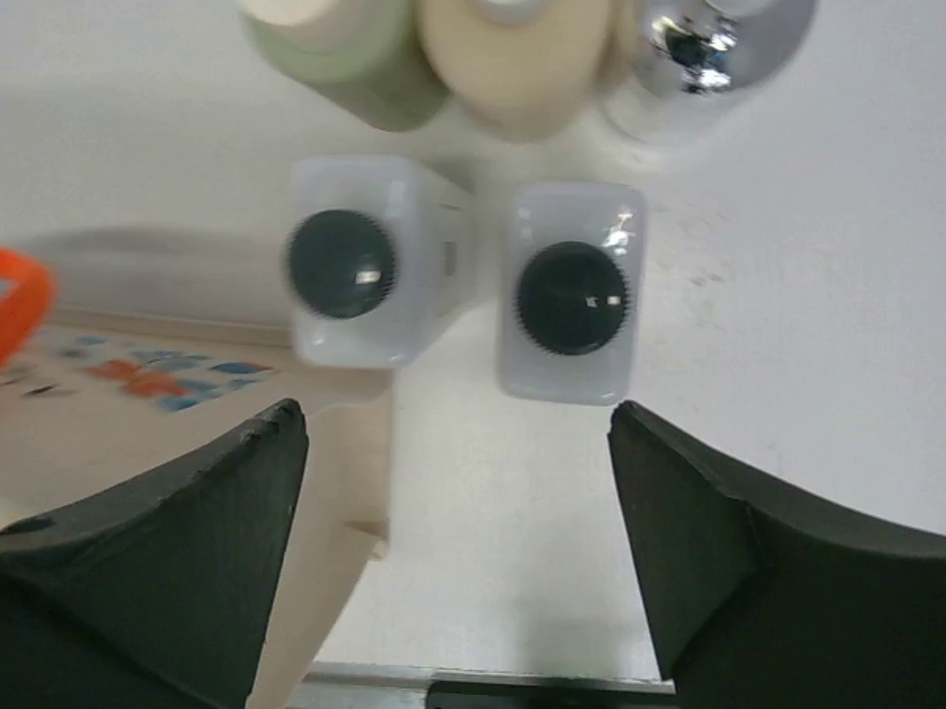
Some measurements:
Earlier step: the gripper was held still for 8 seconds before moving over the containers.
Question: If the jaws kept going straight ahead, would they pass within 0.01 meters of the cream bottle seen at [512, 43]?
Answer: No

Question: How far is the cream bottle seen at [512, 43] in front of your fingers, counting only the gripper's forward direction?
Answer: 0.146 meters

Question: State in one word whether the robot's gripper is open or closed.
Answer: open

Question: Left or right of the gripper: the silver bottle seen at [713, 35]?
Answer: Right

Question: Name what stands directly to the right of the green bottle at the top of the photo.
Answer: a cream bottle

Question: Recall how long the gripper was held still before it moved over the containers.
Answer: 8 seconds

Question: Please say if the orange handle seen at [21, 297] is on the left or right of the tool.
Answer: Left

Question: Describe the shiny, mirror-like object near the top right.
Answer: It looks like a bottle or container with a shiny silver top.

